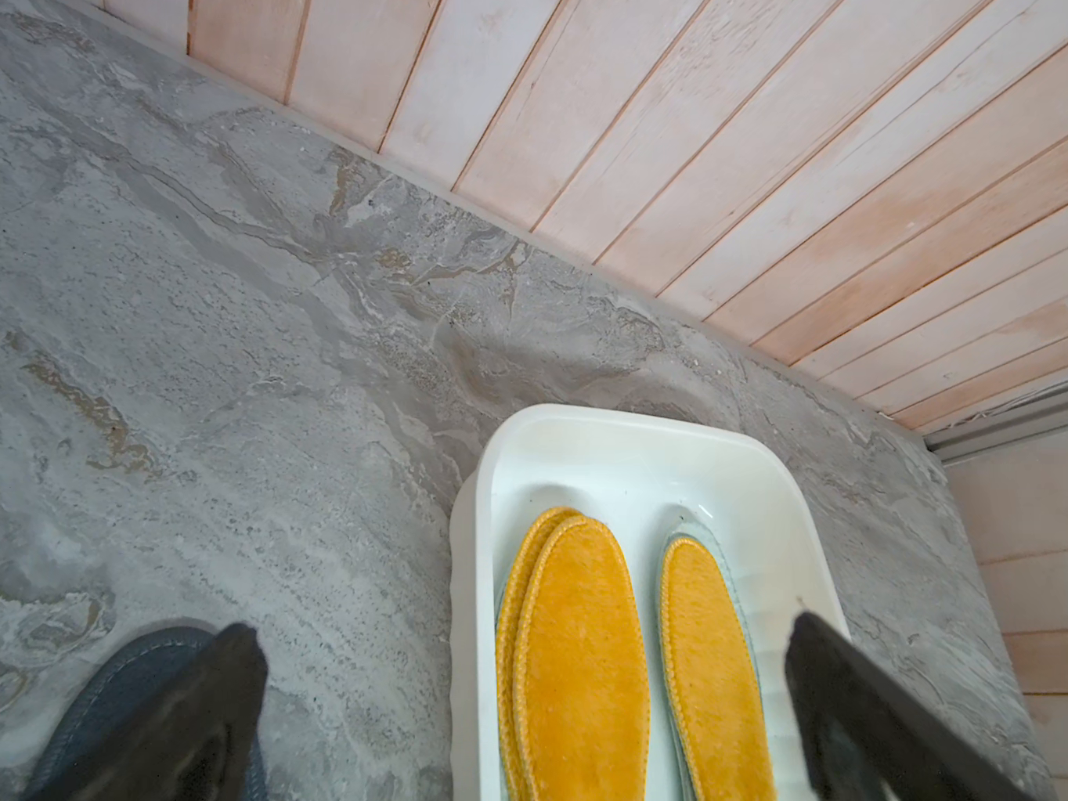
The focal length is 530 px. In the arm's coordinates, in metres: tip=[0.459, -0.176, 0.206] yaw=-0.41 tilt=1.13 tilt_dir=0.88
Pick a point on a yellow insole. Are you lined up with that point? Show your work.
Yellow insole: pixel (704, 647)
Spot straight below the gripper: (306, 687)
Offset right in the picture ≈ 0.217 m
Offset up in the picture ≈ 0.021 m
Picture right, in the arm's axes = (cos(yaw), sin(yaw)) = (cos(-0.41), sin(-0.41)) = (0.917, -0.399)
Picture up, in the arm's axes = (-sin(yaw), cos(yaw)) = (0.399, 0.917)
Move = offset right * picture right + offset up * picture up = 0.217 * (0.917, -0.399) + 0.021 * (0.399, 0.917) = (0.207, -0.067) m
Target = tip + move = (0.459, -0.176) + (0.207, -0.067) = (0.666, -0.243) m
Length of the move = sqrt(0.207^2 + (-0.067)^2) = 0.218 m
Lined up (within 0.02 m)? 0.218 >= 0.02, so no
